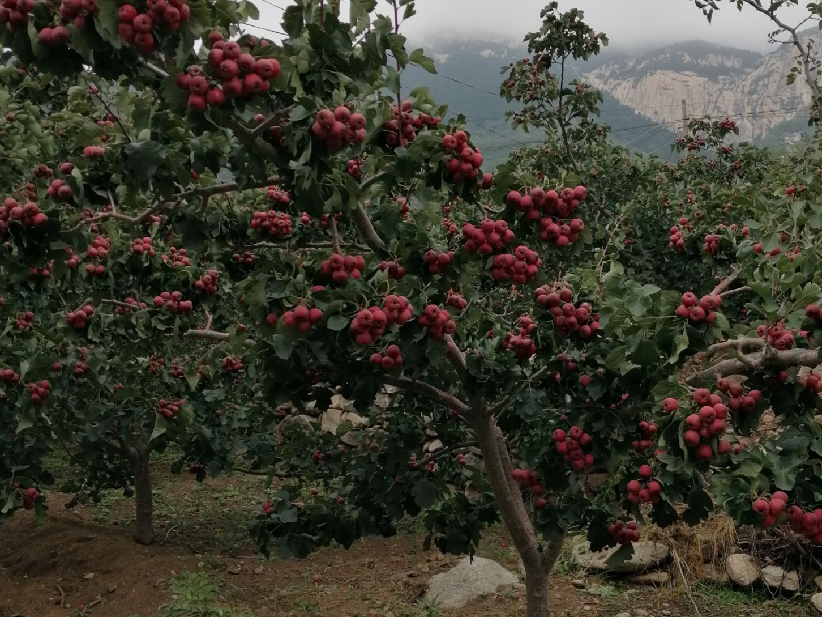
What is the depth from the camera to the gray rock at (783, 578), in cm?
594.5
